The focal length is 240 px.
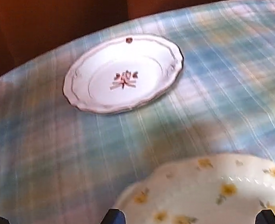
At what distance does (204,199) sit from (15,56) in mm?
476

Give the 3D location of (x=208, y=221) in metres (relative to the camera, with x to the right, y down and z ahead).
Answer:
(0.061, 0.096, 0.193)

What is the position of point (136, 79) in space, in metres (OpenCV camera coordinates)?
(-0.002, -0.049, 0.359)

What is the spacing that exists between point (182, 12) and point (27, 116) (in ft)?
1.146

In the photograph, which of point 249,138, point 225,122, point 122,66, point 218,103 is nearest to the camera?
point 249,138

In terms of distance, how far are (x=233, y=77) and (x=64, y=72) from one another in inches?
11.26

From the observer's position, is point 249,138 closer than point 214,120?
Yes

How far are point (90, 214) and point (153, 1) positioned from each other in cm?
40.5

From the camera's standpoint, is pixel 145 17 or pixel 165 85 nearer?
pixel 165 85

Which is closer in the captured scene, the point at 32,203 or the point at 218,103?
the point at 32,203

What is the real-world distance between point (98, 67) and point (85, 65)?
2.2cm

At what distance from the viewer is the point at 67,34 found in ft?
1.587

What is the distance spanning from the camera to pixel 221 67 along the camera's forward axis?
1.156ft

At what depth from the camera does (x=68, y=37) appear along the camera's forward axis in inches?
19.25

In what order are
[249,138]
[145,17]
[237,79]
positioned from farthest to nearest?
[145,17] > [237,79] > [249,138]

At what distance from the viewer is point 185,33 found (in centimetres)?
43.5

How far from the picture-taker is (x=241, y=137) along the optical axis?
0.262 meters

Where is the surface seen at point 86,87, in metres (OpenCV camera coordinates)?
(-0.077, -0.038, 0.364)

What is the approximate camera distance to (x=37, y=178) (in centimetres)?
28.6

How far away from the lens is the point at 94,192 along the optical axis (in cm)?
25.7

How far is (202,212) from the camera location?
0.195 meters

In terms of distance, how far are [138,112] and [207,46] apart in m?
0.175

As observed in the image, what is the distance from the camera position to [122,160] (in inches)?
10.85
